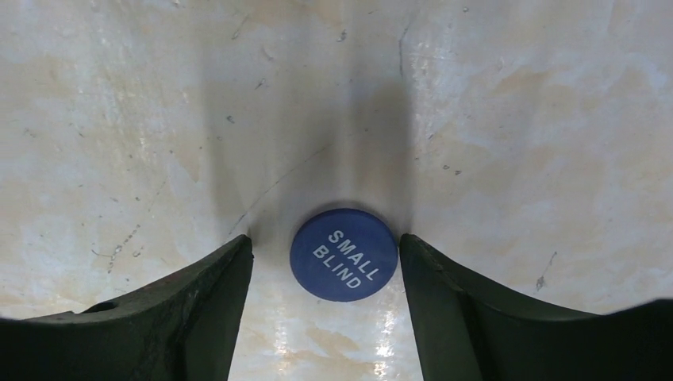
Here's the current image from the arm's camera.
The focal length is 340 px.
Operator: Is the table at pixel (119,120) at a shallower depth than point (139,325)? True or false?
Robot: False.
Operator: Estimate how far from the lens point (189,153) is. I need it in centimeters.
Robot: 13.4 centimeters.
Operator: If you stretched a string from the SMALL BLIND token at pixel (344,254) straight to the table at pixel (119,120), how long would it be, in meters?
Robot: 0.102 meters.
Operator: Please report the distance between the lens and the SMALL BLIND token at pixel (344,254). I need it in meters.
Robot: 0.147 meters.
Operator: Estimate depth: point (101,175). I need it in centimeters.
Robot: 13.7 centimeters.
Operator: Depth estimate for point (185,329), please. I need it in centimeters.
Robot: 8.1 centimeters.
